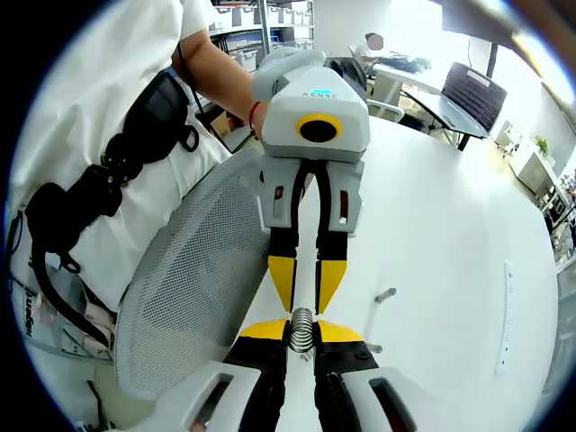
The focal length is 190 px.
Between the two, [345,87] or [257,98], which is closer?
[345,87]

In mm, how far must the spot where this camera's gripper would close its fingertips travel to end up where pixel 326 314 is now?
169

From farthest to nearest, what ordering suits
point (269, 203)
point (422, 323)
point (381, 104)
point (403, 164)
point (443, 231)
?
point (381, 104) → point (403, 164) → point (443, 231) → point (422, 323) → point (269, 203)

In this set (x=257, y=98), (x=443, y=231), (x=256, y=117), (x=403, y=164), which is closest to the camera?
(x=257, y=98)

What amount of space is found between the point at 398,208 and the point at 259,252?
0.30 metres

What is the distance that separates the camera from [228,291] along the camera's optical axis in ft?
0.97

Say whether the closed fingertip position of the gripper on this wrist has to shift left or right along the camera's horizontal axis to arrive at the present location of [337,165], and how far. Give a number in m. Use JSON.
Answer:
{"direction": "right", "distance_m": 0.029}

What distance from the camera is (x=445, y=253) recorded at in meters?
0.30

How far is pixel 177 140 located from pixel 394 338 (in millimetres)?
409

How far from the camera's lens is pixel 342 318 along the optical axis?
26.8 centimetres

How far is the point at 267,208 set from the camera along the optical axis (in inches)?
5.65

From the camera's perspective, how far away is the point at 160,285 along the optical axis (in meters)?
0.21

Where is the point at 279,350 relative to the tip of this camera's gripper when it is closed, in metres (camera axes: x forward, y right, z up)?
(-0.057, -0.011, 0.011)

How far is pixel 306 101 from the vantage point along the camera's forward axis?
86 mm

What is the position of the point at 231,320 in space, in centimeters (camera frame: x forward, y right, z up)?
(29.4, -11.3, -15.8)

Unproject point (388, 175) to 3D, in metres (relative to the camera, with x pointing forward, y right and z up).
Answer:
(0.413, 0.223, 0.134)

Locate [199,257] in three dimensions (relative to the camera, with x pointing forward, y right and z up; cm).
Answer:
(26.1, -14.7, -4.2)

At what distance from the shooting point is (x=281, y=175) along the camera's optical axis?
145 millimetres

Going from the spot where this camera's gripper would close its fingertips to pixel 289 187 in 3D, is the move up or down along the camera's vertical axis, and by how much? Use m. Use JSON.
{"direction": "up", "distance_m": 0.094}

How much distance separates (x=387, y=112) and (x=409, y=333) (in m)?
1.79

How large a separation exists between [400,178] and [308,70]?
1.320 ft

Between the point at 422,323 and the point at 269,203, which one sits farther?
the point at 422,323

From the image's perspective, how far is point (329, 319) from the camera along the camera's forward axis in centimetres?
26.9

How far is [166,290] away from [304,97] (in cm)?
27.6

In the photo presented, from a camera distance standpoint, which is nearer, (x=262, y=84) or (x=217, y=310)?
(x=262, y=84)

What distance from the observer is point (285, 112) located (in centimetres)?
9.3

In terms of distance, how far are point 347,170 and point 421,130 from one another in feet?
7.04
